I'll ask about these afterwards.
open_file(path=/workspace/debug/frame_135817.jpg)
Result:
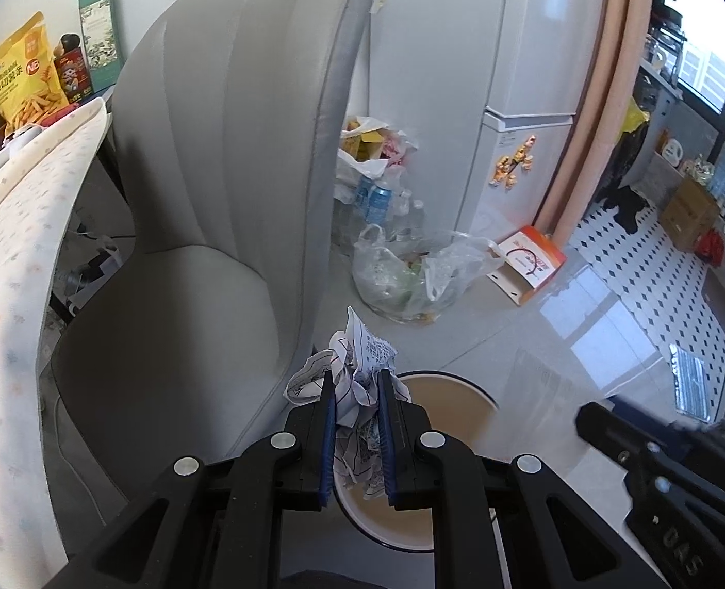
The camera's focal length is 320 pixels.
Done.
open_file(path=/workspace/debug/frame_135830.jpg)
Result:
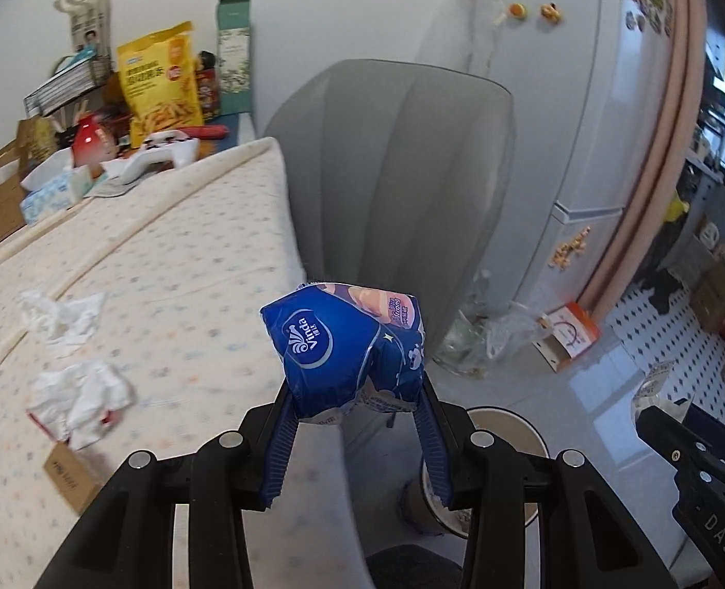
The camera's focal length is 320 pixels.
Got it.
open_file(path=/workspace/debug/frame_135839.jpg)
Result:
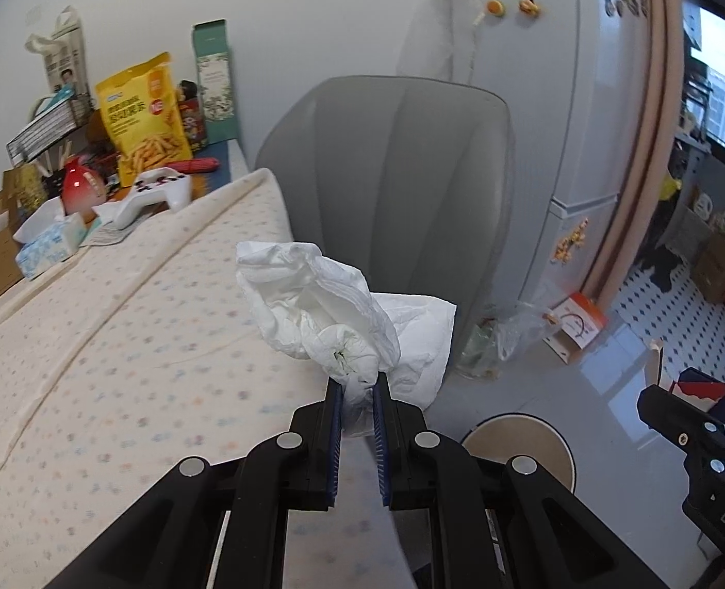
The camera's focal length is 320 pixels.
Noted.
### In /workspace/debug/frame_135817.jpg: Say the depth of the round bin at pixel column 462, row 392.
422 mm.

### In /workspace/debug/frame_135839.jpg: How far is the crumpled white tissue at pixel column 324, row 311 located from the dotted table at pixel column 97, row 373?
272 mm.

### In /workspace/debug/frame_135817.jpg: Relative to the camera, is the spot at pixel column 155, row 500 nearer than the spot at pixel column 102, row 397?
Yes.

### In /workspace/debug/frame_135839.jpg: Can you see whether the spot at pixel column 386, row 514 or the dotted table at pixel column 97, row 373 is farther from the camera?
The dotted table at pixel column 97, row 373.

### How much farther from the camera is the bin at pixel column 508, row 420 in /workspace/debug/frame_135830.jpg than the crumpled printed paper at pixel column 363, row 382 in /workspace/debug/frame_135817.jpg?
397 mm.

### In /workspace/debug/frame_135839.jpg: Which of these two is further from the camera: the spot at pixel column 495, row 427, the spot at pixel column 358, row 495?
The spot at pixel column 495, row 427.

